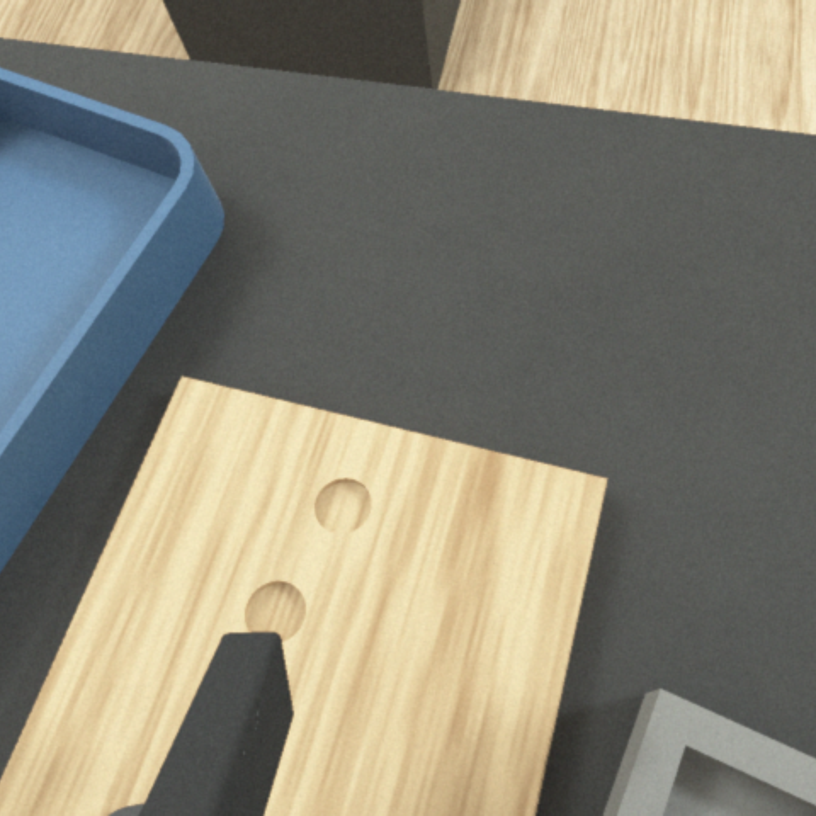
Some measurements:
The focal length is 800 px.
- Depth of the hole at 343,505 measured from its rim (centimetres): 0.3 centimeters
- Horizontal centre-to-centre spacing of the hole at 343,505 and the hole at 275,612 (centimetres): 3.1 centimeters
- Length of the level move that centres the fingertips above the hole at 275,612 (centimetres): 6.9 centimeters
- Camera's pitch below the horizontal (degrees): 66 degrees
